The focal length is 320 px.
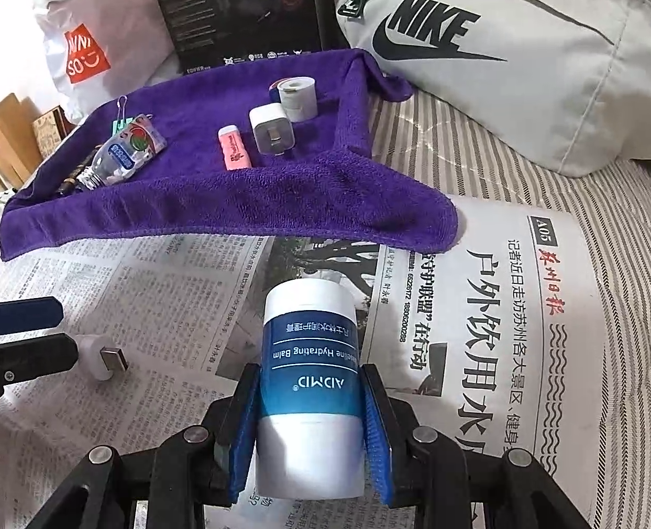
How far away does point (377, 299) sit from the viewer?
0.476 ft

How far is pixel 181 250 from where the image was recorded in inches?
7.04

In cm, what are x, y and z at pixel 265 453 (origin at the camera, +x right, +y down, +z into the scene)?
(-1.8, 5.7, 8.5)

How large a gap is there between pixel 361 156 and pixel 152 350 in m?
0.138

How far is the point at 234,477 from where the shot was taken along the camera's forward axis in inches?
2.50

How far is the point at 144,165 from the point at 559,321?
0.310 metres

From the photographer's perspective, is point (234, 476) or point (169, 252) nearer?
point (234, 476)

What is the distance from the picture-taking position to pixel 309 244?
0.554 feet

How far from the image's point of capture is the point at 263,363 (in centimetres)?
10.5

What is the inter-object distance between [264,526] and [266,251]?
13.1 centimetres

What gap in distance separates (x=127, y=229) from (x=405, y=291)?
7.05 inches

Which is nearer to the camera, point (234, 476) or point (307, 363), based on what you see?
point (234, 476)

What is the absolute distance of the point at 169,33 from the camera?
325mm

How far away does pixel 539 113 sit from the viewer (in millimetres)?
169

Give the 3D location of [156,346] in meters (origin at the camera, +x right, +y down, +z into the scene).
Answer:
(-0.084, 0.040, 0.141)

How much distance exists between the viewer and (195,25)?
31.6cm

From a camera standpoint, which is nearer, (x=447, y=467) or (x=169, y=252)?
(x=447, y=467)
